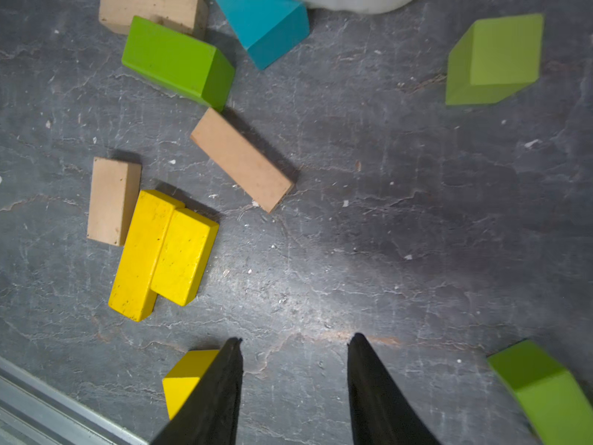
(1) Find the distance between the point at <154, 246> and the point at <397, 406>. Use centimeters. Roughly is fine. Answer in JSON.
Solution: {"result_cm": 18}
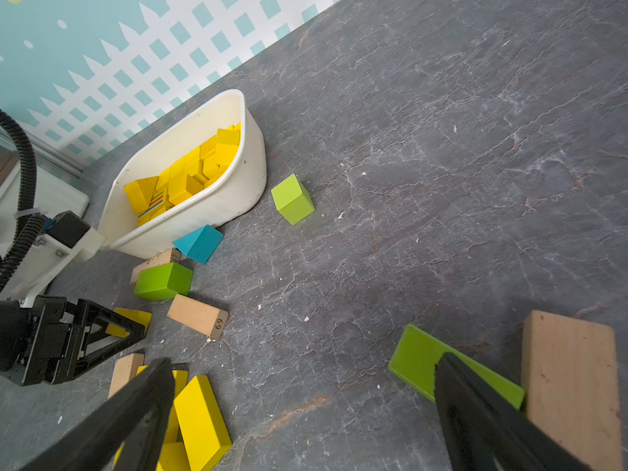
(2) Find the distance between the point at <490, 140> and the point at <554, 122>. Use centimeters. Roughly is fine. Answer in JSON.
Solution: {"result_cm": 4}
